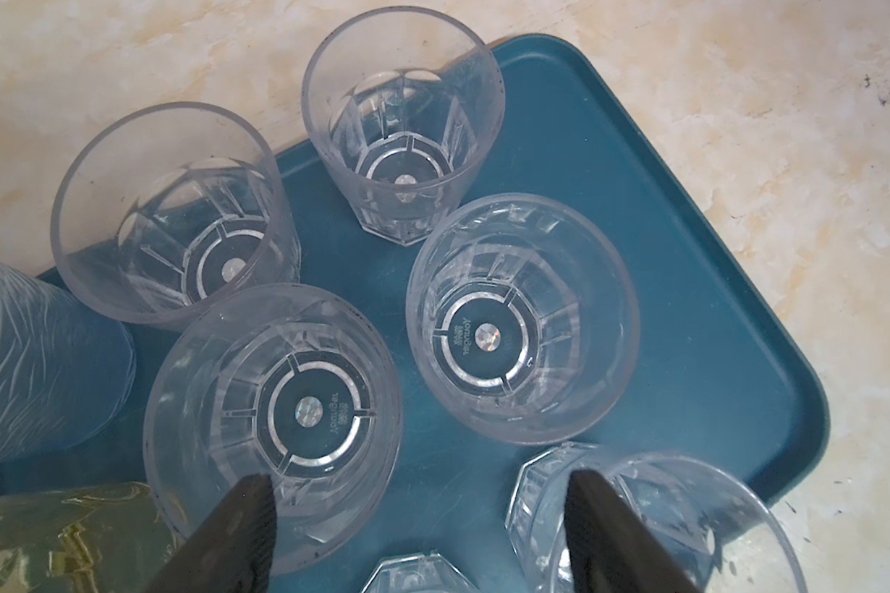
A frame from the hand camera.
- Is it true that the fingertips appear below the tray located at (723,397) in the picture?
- yes
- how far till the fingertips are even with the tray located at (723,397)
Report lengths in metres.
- roughly 0.127 metres
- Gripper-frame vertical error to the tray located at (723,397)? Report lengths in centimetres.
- down: 10.2 centimetres
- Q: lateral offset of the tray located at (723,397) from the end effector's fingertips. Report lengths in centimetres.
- right: 16.4 centimetres
